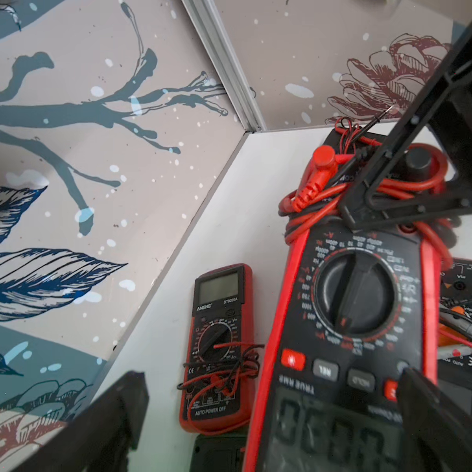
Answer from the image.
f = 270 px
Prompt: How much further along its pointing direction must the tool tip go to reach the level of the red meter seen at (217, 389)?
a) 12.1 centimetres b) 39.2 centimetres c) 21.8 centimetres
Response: a

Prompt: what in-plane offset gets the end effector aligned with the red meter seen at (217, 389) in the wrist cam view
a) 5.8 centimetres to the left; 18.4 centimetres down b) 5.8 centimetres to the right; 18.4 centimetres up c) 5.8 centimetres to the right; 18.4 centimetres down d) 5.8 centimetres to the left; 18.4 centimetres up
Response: a

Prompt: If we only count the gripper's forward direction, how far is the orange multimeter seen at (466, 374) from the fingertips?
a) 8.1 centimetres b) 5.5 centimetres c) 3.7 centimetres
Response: a

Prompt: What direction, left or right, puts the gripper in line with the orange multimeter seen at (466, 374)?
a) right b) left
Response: a

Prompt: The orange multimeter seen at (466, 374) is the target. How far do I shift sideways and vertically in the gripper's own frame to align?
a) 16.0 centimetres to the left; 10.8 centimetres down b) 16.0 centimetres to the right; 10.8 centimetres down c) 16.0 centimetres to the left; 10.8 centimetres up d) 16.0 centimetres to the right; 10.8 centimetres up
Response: b

